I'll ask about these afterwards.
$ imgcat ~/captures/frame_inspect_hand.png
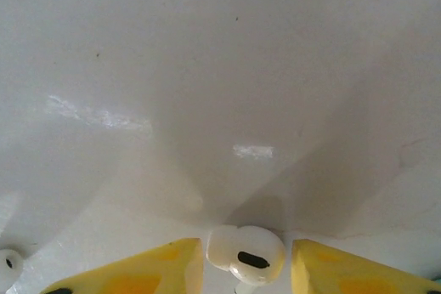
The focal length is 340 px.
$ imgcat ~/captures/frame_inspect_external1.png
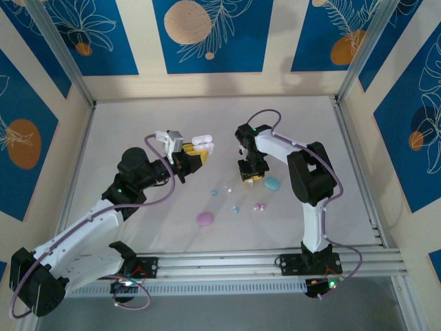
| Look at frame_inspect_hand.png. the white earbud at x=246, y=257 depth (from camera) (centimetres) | 9.1 |
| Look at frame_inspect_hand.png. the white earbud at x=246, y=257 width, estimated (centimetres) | 1.7 |
